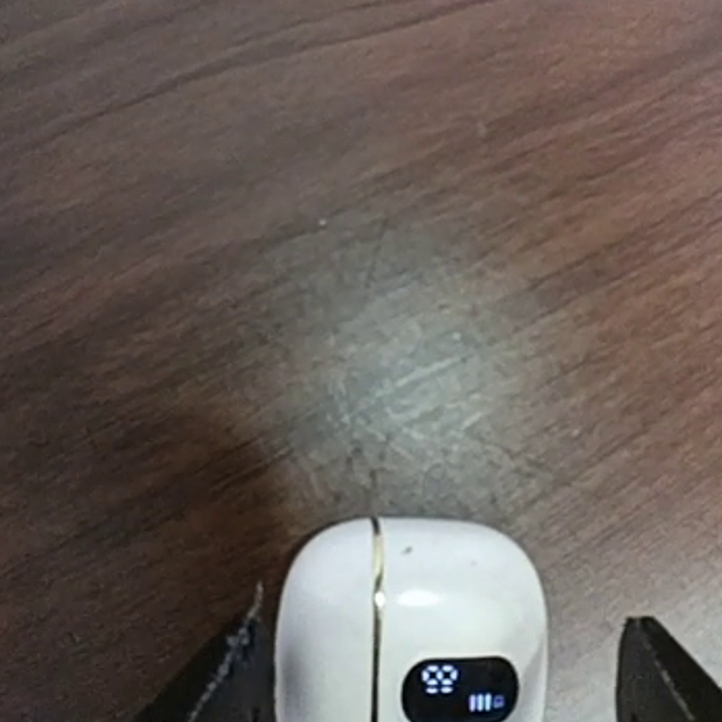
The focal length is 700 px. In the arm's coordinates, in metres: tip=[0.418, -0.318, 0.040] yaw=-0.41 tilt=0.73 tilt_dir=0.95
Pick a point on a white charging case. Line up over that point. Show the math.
White charging case: at (409, 646)
Where the gripper would land: (440, 651)
Gap right in the picture ≈ -0.005 m
Gap up in the picture ≈ 0.001 m
Picture right, in the arm's axes = (cos(yaw), sin(yaw)) = (cos(-0.41), sin(-0.41)) = (0.917, -0.399)
Picture up, in the arm's axes = (-sin(yaw), cos(yaw)) = (0.399, 0.917)
Move = gap right × picture right + gap up × picture up = -0.005 × (0.917, -0.399) + 0.001 × (0.399, 0.917) = (-0.004, 0.003) m
Target = tip + move = (0.418, -0.318) + (-0.004, 0.003) = (0.414, -0.315) m
Length of the move = √((-0.004)² + 0.003²) = 0.005 m
Already lined up (within 0.02 m)? 0.005 < 0.02, so yes
